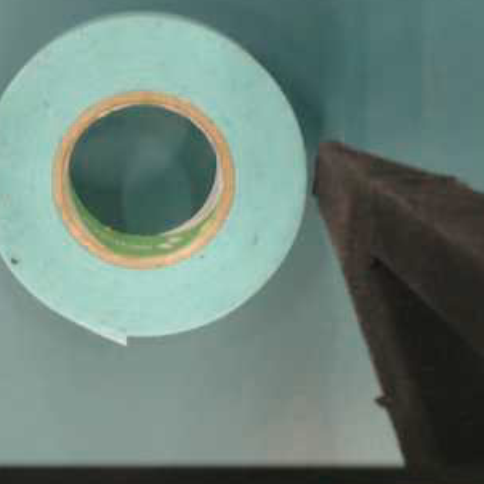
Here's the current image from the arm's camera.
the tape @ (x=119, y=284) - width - 5 centimeters
